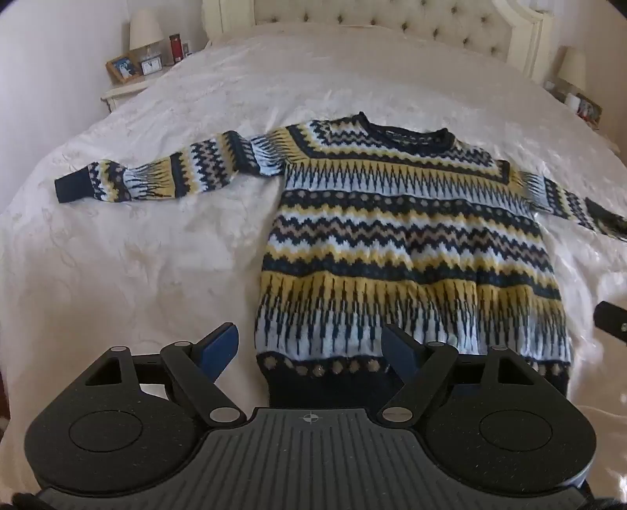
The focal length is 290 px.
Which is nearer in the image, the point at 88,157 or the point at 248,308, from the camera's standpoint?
the point at 248,308

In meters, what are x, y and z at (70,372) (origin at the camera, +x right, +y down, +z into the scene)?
(-0.245, 0.112, 0.208)

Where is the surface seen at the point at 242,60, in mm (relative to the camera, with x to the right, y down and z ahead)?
(-217, -665, 764)

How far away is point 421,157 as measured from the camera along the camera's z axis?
0.428 metres

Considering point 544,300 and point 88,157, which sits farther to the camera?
point 88,157

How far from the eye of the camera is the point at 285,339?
0.245 meters

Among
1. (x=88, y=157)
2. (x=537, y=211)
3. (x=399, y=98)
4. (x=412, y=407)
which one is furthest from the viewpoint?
(x=399, y=98)

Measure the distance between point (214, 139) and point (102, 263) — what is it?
267mm

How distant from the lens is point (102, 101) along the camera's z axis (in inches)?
41.00

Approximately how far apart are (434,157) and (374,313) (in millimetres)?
317

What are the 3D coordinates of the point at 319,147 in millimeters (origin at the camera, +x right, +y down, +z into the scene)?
(17, -185, 439)

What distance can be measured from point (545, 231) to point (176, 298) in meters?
0.492

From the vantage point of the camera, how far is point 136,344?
0.786ft

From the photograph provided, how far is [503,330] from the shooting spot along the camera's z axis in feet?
0.768

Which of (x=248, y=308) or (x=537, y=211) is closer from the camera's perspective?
(x=248, y=308)

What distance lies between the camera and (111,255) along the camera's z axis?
303 millimetres

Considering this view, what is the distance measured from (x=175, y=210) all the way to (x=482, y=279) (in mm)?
383

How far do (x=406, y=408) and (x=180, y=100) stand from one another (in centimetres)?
78.0

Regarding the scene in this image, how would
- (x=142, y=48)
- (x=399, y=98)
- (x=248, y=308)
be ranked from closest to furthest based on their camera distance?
(x=248, y=308)
(x=399, y=98)
(x=142, y=48)

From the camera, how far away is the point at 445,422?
5.4 cm

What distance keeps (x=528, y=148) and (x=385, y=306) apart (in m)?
0.536

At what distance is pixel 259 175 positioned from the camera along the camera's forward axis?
39.9cm

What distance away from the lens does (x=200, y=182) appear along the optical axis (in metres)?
0.388
